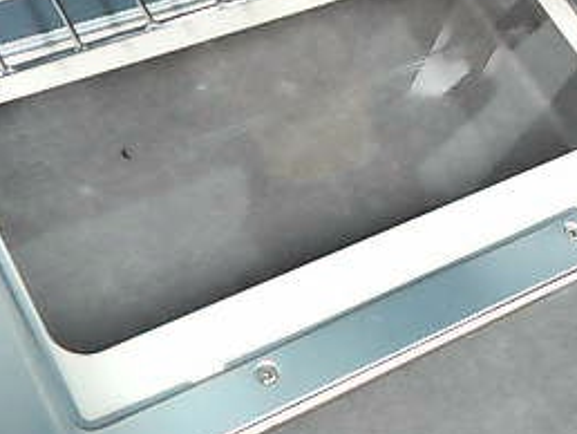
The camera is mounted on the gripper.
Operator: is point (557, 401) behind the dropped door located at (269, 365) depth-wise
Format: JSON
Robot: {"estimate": true}
